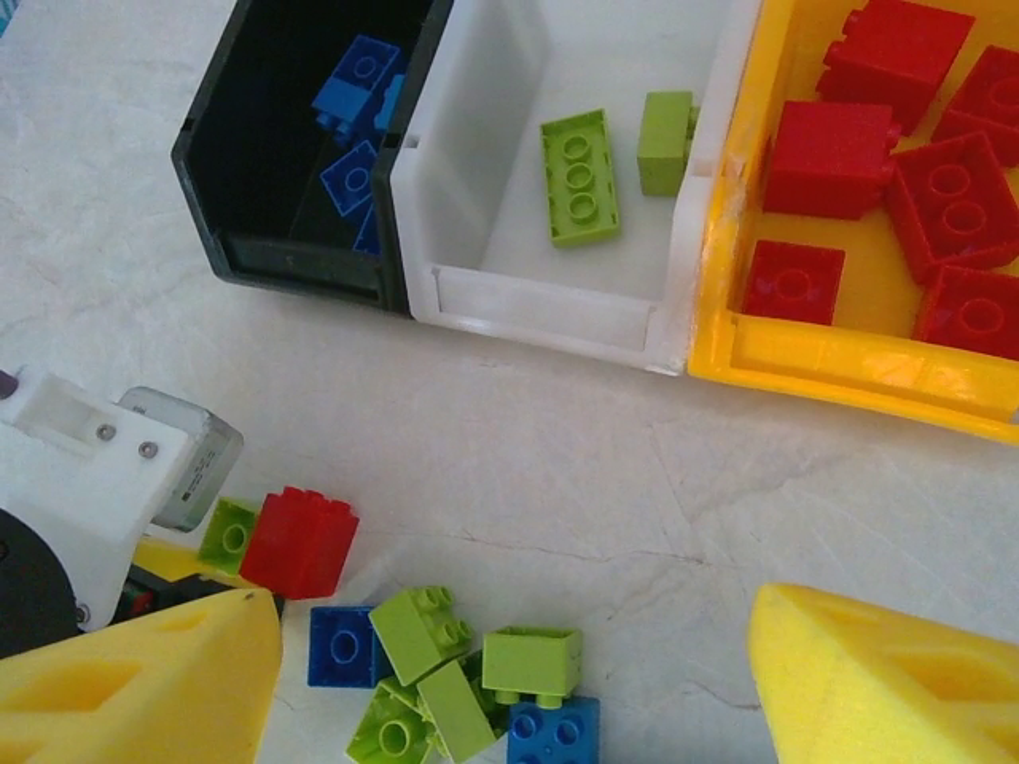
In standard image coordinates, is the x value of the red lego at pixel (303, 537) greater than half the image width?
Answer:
no
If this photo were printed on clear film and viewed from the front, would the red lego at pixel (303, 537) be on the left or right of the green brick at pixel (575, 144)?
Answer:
left
